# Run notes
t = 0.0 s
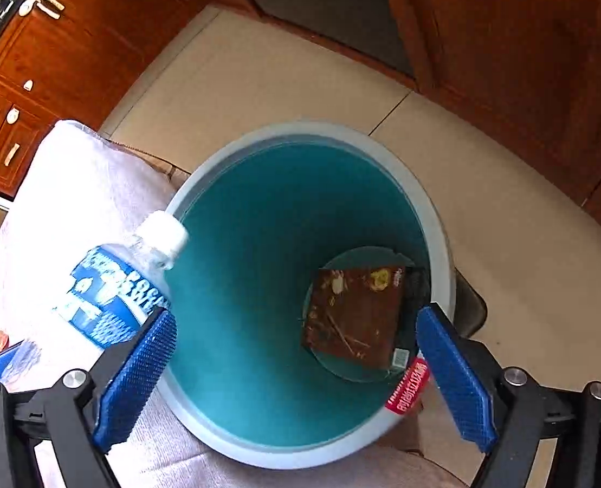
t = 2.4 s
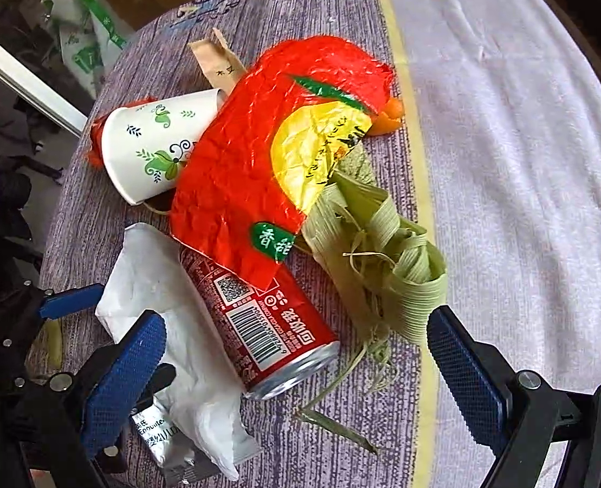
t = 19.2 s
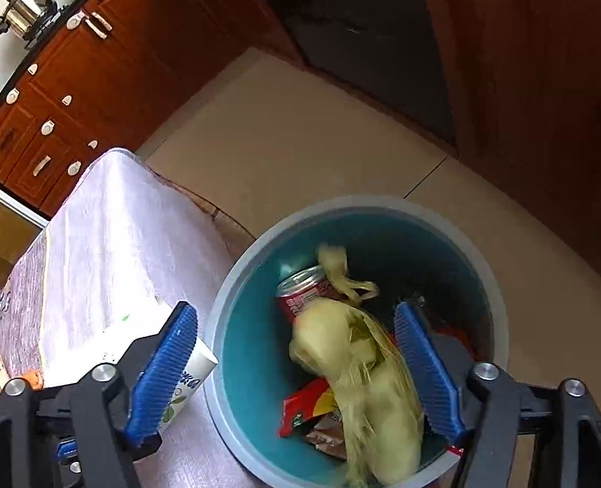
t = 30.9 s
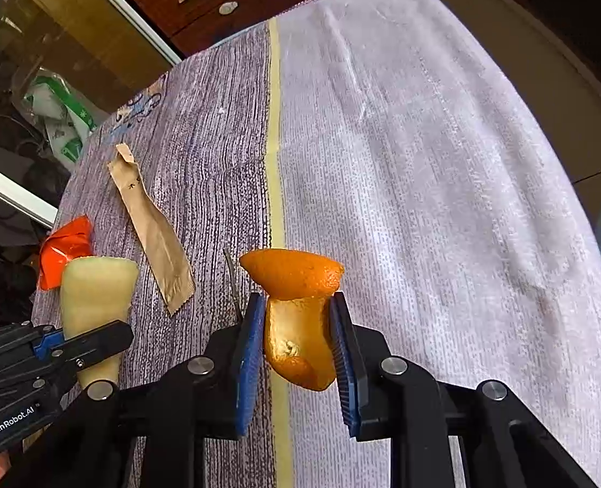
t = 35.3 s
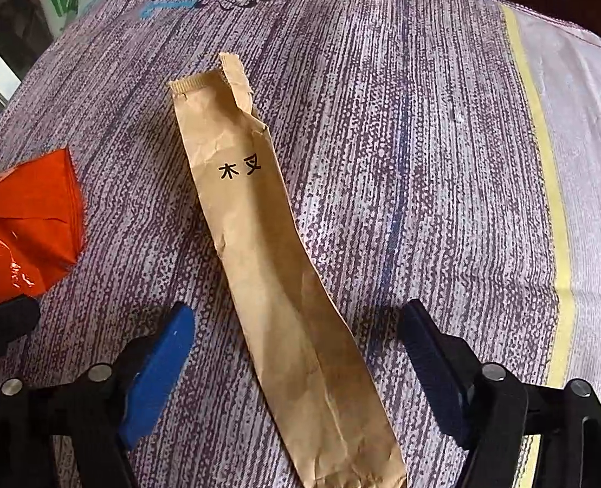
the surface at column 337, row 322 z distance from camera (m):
0.12
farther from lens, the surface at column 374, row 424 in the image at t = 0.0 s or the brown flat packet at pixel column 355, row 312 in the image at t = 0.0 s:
brown flat packet at pixel column 355, row 312 in the image at t = 0.0 s
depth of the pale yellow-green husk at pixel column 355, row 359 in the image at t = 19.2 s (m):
0.23
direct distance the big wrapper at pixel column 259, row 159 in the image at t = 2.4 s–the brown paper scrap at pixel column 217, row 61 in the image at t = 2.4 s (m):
0.18
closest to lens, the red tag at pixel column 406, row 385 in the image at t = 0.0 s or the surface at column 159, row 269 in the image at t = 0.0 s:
red tag at pixel column 406, row 385 in the image at t = 0.0 s
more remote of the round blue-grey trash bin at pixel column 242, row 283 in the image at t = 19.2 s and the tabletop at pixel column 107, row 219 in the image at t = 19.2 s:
tabletop
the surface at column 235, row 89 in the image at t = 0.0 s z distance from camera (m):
0.92
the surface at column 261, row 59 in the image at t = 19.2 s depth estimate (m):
1.27
